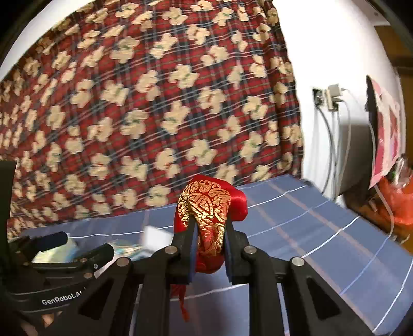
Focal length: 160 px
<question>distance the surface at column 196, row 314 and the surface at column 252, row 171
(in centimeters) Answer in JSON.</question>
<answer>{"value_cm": 40.7}</answer>
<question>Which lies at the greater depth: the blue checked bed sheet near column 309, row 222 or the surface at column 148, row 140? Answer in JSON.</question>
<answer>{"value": "surface at column 148, row 140"}</answer>
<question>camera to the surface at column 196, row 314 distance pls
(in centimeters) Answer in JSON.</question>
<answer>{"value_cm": 14.3}</answer>
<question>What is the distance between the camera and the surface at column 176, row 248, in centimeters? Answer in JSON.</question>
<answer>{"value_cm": 7.6}</answer>
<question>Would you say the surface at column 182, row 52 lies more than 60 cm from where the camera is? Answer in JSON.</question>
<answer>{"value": false}</answer>
